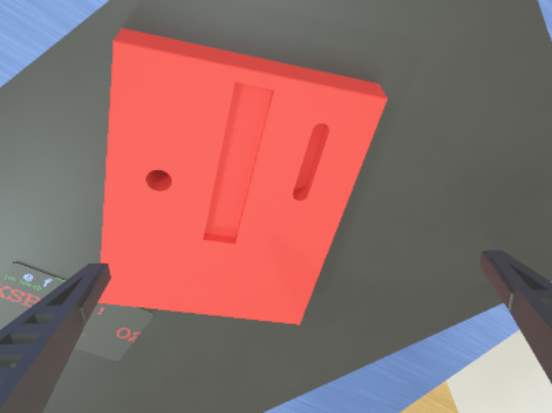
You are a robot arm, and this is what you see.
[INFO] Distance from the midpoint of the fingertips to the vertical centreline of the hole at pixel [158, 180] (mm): 64
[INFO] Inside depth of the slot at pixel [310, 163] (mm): 11
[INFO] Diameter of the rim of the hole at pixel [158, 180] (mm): 12
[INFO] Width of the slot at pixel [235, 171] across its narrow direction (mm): 17
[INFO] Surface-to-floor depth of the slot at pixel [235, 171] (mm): 5
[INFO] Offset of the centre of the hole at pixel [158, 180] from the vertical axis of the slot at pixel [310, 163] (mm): 72
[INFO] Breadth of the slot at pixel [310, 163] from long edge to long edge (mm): 8
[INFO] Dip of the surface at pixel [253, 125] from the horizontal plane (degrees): 0
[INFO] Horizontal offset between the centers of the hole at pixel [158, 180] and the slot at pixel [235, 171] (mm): 36
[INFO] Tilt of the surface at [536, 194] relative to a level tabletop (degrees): 0
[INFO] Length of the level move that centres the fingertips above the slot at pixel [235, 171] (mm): 36
